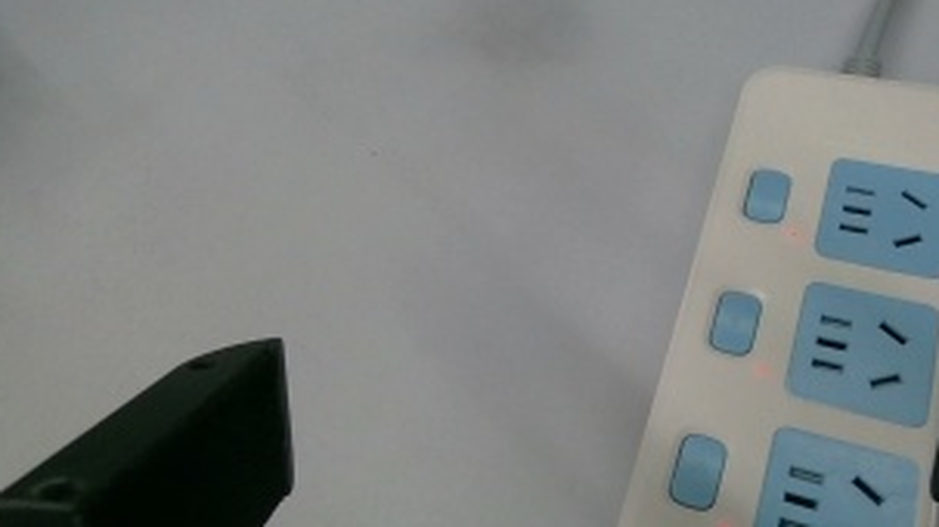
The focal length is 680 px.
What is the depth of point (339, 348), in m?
0.233
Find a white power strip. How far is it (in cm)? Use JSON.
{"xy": [776, 519], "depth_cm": 16.0}
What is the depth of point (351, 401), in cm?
22.4
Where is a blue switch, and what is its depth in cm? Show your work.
Pixel: (698, 466)
Edges: (689, 508), (706, 439)
Apparent size = sqrt((706 - 689)**2 + (508 - 439)**2) = 71 px
Real size ~ 1.8 cm
Distance from the camera = focal length * real size / apparent size = 680 * 1.8 / 71 = 17.2 cm
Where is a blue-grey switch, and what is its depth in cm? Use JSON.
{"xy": [767, 187], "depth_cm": 19.7}
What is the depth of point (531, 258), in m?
0.233
